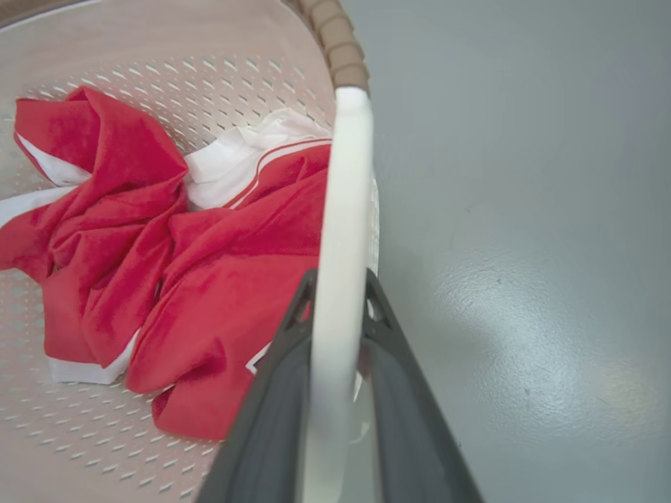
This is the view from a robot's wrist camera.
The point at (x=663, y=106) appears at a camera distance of 18.4 centimetres.
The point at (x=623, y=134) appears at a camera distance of 18.8 centimetres.
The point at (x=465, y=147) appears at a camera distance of 21.1 centimetres.
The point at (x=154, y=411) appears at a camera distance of 21.9 centimetres.
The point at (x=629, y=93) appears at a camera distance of 18.9 centimetres.
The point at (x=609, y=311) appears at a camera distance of 18.3 centimetres.
